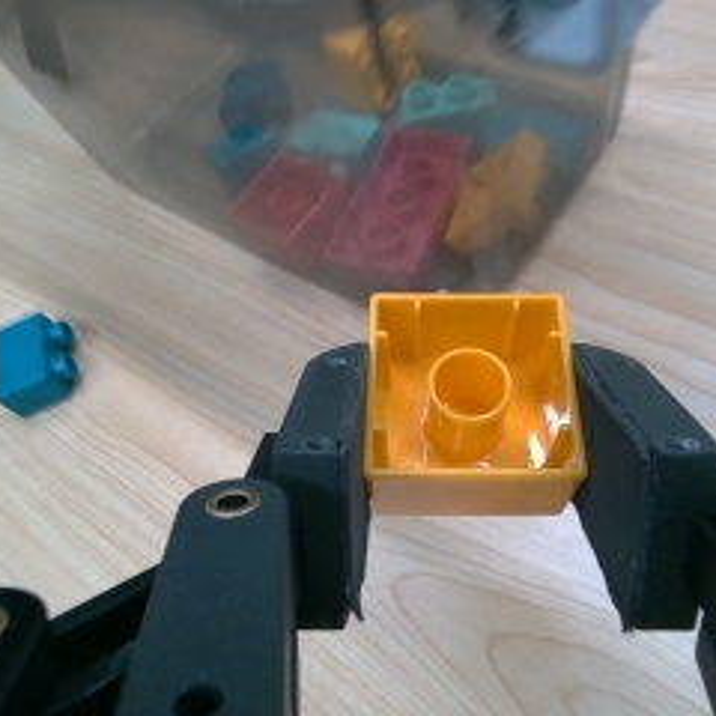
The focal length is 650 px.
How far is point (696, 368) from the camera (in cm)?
18.9
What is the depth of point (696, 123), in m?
0.236
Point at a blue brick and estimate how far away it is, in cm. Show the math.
Position in the image: (34, 359)
Endpoints: (15, 323), (52, 405)
Span in pixels = √((52 - 15)² + (405 - 323)²) = 90 px
True span ≈ 3.3 cm
Distance = focal length × true span / span in pixels = 650 × 3.3 / 90 = 23.8 cm
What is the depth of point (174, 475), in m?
0.205
